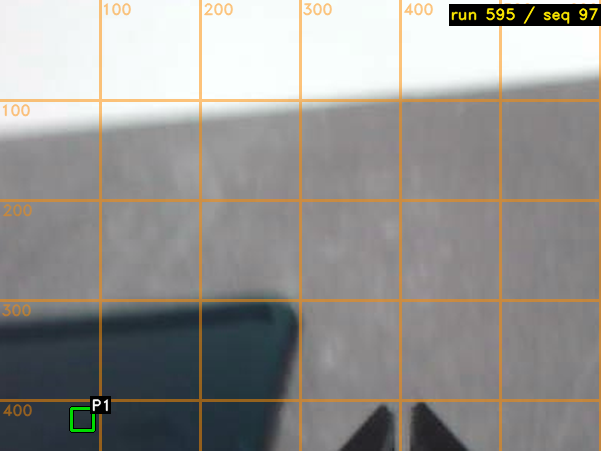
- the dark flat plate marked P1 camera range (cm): 36
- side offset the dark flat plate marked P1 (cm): left by 16
